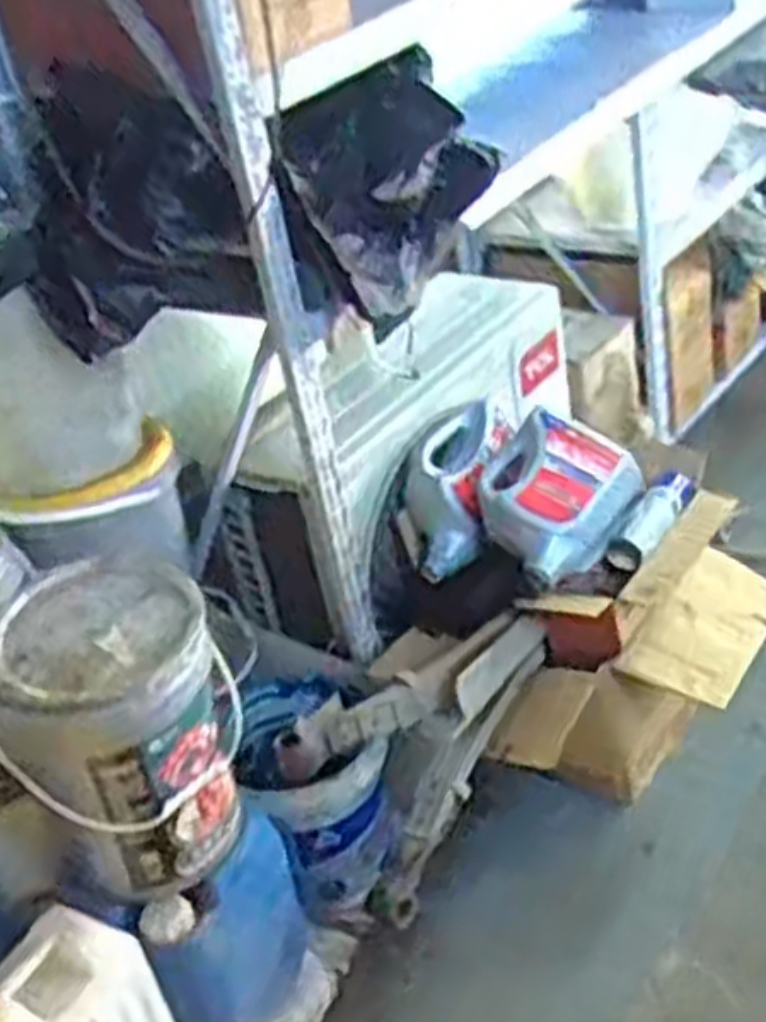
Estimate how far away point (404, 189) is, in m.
1.562
